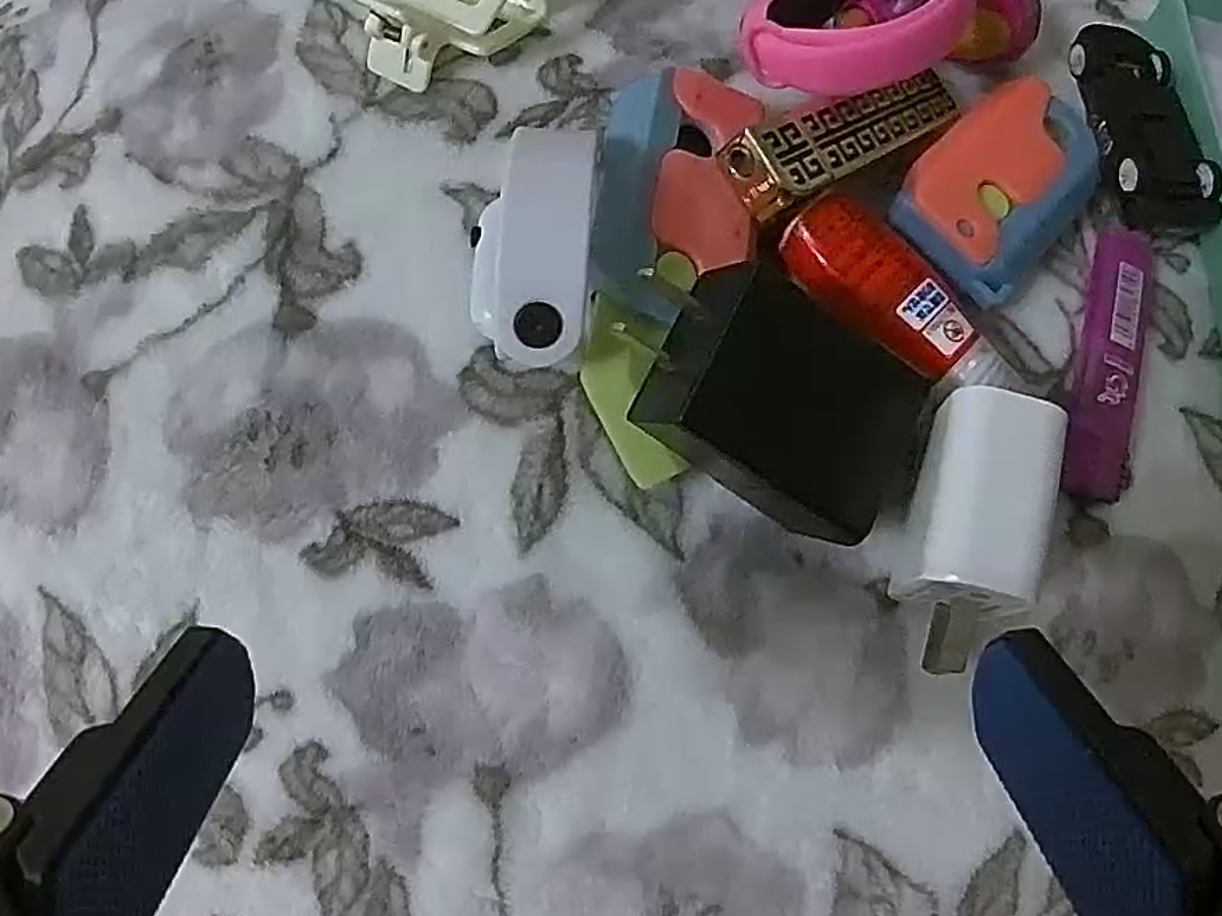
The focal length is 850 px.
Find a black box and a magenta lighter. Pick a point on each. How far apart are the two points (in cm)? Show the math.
Black box: at (762, 385), depth ≈ 16.4 cm
Magenta lighter: at (1117, 310), depth ≈ 20.3 cm
Gap in the image plane ≈ 11.1 cm
Depth gap = 20.3 - 16.4 = 3.9 cm
Straight-line distance = sqrt(gap in the image plane^2 + depth gap^2) = sqrt(11.1^2 + 3.9^2) = 11.8 cm
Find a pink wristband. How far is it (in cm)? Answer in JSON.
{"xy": [823, 60], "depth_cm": 19.2}
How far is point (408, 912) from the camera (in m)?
0.164
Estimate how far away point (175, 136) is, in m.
0.230
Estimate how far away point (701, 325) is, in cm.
17.0
